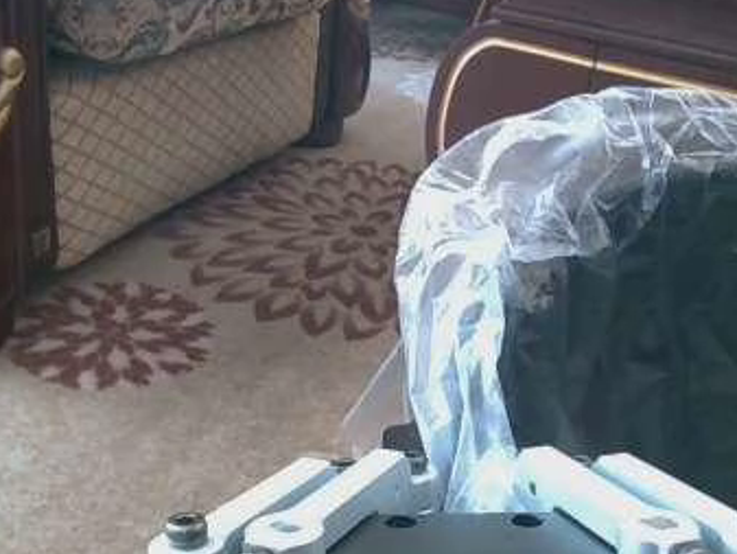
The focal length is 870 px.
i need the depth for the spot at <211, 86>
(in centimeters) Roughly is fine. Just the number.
111
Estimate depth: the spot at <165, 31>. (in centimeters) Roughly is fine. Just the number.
91
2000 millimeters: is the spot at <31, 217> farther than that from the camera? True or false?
false
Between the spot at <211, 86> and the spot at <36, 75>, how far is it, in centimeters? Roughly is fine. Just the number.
32
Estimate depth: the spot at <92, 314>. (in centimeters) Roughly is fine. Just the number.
98
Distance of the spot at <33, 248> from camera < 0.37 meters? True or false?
false
